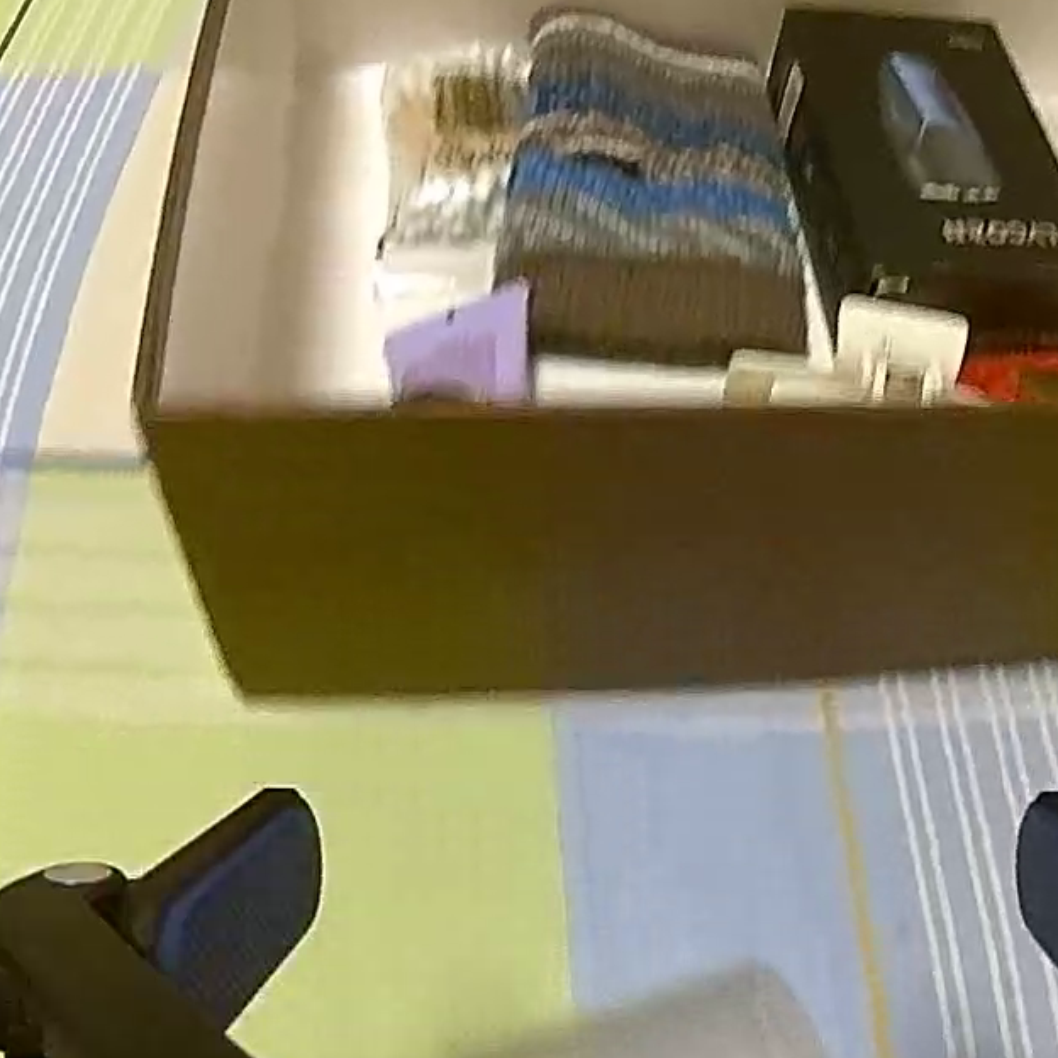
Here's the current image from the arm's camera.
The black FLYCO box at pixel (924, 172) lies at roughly 0.370 m from the camera.
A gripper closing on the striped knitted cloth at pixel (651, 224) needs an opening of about 0.089 m.
